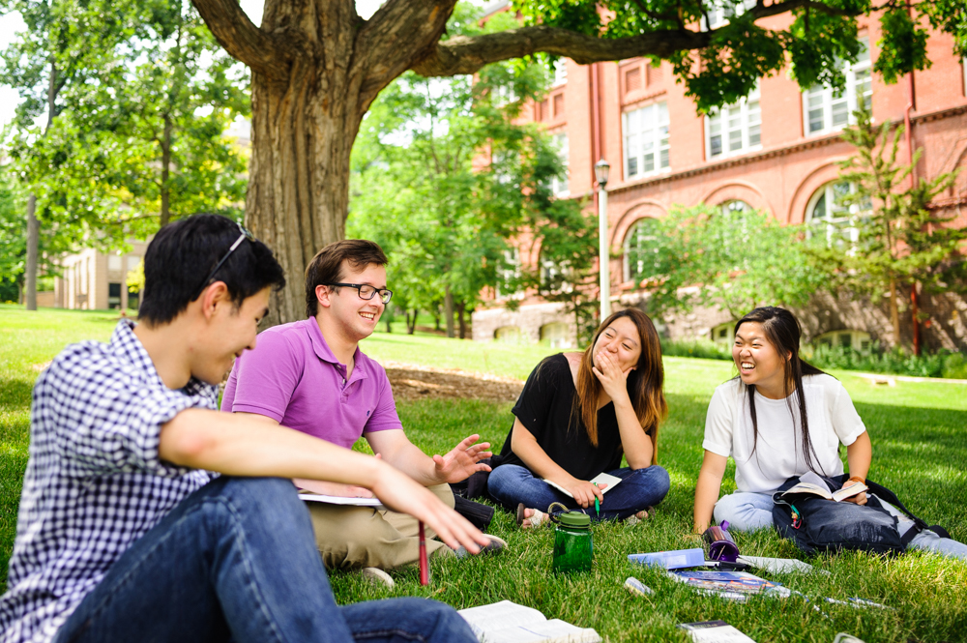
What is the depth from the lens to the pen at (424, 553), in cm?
231.6
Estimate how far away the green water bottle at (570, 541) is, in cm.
320.9
